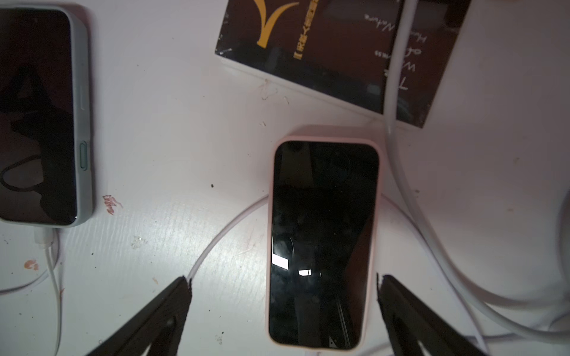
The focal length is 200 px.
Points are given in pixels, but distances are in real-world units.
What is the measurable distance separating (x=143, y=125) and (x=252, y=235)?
0.115 metres

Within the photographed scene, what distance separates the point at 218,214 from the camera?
0.156 metres

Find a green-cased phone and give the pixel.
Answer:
(40, 114)

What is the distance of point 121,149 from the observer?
0.512 feet

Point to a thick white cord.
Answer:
(397, 76)

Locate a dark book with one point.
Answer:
[323, 46]

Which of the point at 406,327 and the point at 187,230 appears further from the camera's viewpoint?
the point at 187,230

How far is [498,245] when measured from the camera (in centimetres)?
14.6

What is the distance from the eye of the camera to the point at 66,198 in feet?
0.489

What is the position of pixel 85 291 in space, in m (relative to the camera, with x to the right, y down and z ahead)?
(-0.166, 0.093, 0.169)

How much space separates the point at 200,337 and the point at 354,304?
0.128 meters

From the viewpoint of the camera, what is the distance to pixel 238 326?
0.537ft

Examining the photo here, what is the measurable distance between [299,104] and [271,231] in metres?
0.087

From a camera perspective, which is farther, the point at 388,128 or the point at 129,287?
the point at 129,287

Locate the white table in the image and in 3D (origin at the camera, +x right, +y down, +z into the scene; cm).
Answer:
[173, 148], at (-8.3, -1.8, 15.3)

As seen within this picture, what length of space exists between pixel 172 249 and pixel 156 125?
0.091 metres

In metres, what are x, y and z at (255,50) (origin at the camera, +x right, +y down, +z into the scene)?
(-0.017, -0.076, 0.132)

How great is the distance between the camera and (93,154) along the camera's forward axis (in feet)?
0.518

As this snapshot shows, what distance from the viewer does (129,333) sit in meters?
0.062

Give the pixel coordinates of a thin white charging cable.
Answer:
[223, 232]

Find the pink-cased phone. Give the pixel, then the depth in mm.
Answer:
(323, 243), 141 mm

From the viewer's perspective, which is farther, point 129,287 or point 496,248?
point 129,287

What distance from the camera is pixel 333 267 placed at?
0.468ft
